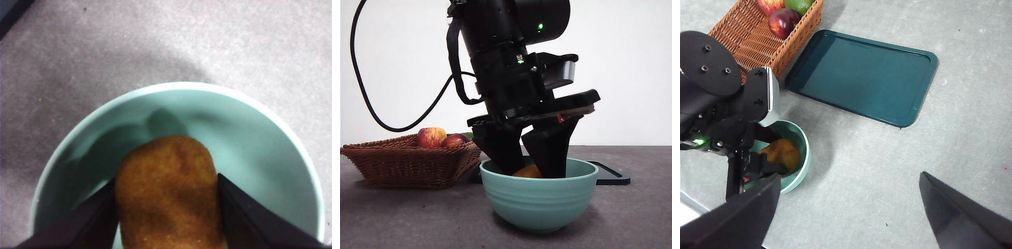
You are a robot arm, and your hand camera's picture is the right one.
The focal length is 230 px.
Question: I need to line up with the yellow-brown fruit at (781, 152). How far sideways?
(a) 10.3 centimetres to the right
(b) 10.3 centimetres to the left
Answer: (b) 10.3 centimetres to the left

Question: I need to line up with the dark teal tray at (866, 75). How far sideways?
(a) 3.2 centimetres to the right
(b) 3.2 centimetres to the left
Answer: (a) 3.2 centimetres to the right

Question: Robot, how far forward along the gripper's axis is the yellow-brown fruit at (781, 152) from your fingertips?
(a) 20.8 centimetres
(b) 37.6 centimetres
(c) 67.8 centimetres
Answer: (a) 20.8 centimetres

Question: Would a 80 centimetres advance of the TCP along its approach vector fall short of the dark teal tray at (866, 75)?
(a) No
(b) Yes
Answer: (a) No

